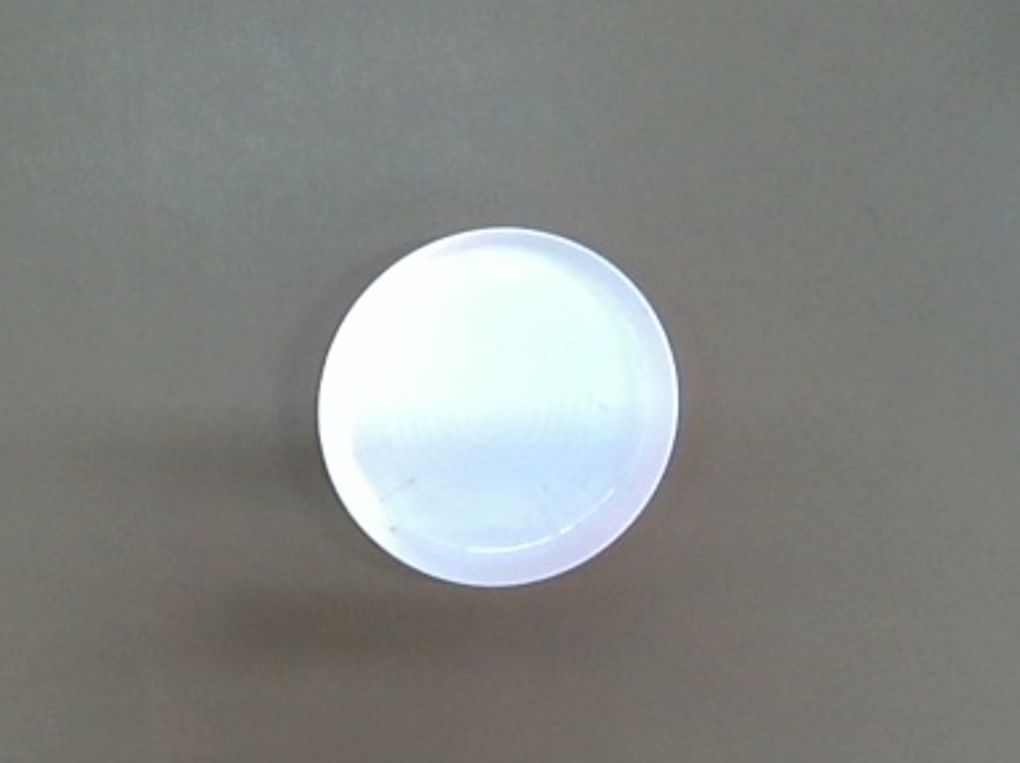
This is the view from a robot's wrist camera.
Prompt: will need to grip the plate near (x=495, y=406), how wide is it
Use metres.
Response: 0.186 meters

